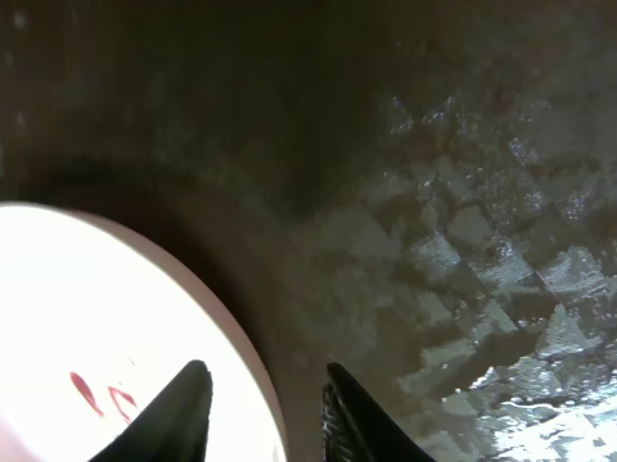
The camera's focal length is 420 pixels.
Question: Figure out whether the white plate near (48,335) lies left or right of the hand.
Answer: Left.

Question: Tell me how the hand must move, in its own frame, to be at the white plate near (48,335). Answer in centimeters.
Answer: It's 10.5 centimeters left, 6.1 centimeters down and 9.1 centimeters forward.

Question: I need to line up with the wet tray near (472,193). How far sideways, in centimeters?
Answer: Maybe 5.6 centimeters right.

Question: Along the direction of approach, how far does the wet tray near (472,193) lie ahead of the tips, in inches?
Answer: The wet tray near (472,193) is 1.3 inches ahead.

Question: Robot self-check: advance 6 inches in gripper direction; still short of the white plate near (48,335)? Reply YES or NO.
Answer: NO

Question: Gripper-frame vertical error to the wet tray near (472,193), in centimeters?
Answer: For the arm to point straight at the wet tray near (472,193), its up/down shift in the tool frame is 3.4 centimeters up.

